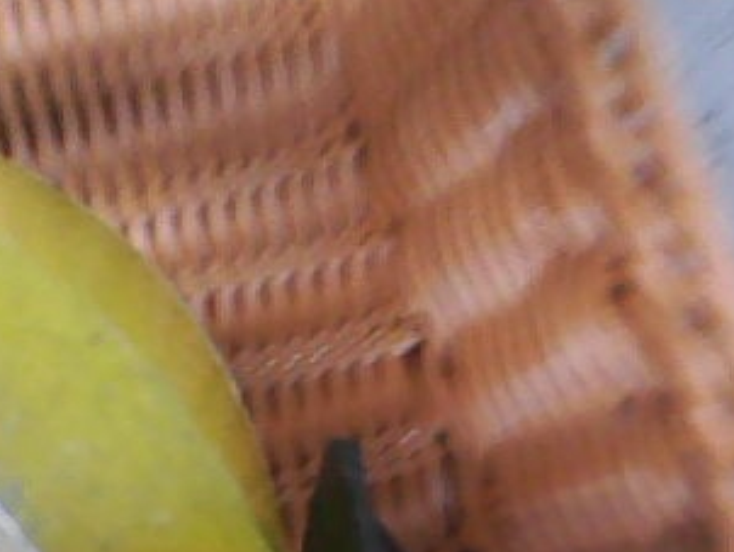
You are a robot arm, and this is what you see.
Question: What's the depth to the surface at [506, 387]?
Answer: 208 mm.

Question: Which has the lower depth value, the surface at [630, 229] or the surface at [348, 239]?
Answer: The surface at [630, 229].

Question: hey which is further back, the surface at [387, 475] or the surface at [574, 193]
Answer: The surface at [387, 475].

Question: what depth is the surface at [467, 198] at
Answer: 210 mm.

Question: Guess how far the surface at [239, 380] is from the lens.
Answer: 223 mm.

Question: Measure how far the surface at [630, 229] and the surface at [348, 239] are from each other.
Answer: 64 mm.

